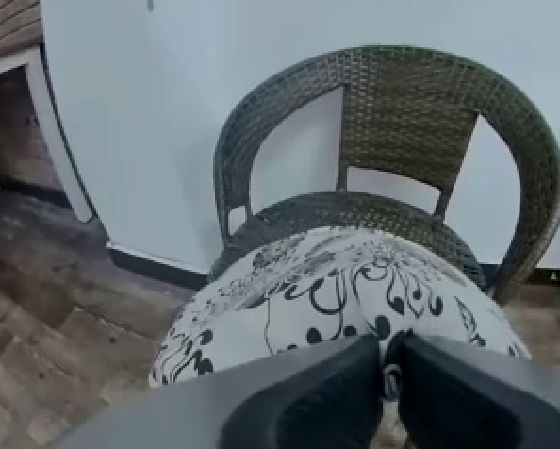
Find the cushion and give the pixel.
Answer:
(334, 295)

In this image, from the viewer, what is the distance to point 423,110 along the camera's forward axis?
0.470m

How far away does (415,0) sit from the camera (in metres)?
0.411

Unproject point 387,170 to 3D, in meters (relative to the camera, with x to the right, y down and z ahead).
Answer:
(0.220, -0.112, 0.556)

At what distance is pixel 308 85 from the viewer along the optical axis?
0.528 metres

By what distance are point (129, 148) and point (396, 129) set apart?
0.616 m

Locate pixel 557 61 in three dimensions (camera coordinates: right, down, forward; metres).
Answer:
(0.554, -0.346, 0.342)

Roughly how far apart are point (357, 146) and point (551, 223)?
406 millimetres

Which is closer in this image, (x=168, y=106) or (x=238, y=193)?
(x=238, y=193)

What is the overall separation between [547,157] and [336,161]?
17.10 inches

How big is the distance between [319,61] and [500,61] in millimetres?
387

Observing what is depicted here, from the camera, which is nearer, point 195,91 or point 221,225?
point 221,225

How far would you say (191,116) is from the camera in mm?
652

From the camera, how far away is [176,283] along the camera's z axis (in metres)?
0.939

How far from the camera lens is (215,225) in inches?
32.79

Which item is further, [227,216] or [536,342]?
[536,342]

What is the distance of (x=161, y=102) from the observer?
57.3 cm

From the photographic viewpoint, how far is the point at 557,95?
1.250 ft

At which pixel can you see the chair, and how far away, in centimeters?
(400, 114), 49.8 centimeters
